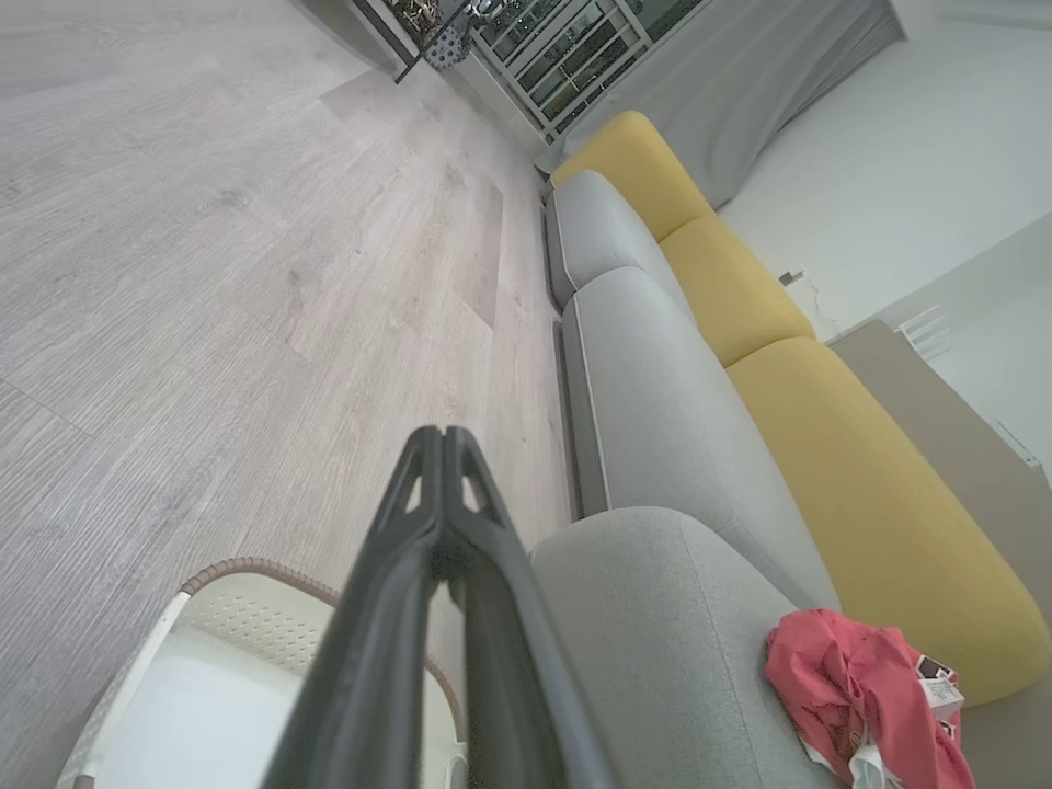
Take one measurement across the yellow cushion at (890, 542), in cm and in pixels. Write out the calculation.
True span ~ 115.3 cm
Endpoints: (745, 358), (1009, 693)
Span in pixels = sqrt((1009 - 745)**2 + (693 - 358)**2) = 427 px
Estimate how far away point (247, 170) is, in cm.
101.0
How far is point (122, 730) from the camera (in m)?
0.381
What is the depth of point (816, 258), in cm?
247.8
